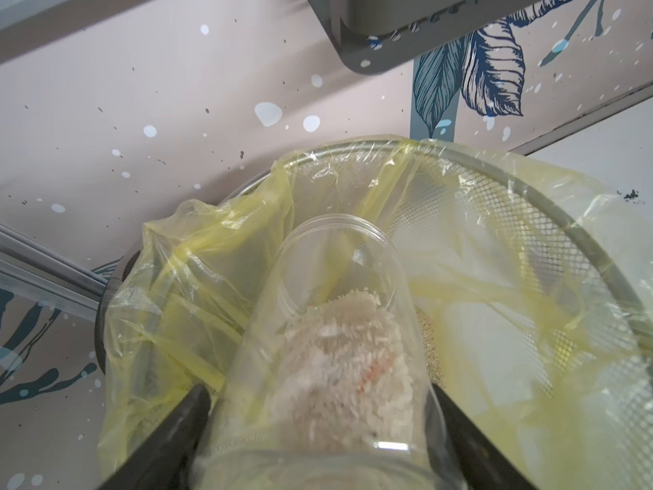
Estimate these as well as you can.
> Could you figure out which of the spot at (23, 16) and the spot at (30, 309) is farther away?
Comparing the spot at (30, 309) and the spot at (23, 16), the more distant object is the spot at (30, 309).
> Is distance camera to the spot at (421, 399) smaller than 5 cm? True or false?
false
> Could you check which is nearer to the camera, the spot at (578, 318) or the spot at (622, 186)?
Looking at the spot at (578, 318) and the spot at (622, 186), the camera sits closer to the spot at (578, 318).
